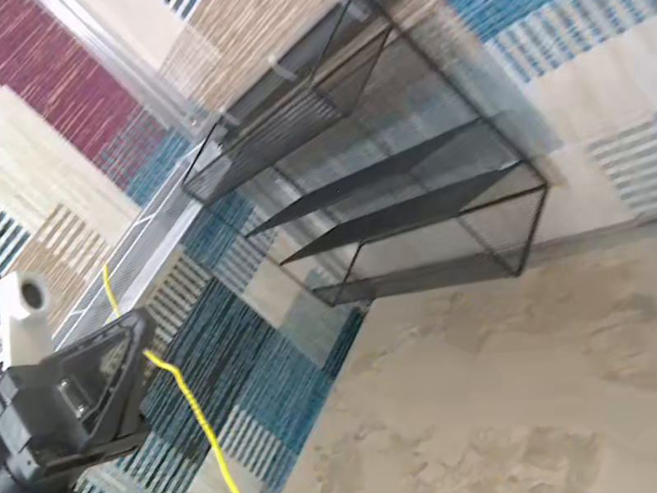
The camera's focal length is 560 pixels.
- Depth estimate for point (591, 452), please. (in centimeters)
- 54.4 cm
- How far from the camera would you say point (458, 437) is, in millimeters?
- 658 mm
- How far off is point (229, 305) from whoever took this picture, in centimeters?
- 90.1 cm
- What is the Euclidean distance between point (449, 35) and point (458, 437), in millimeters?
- 406 mm
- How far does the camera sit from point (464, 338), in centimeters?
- 76.4 cm
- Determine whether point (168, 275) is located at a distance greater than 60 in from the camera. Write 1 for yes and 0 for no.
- 0
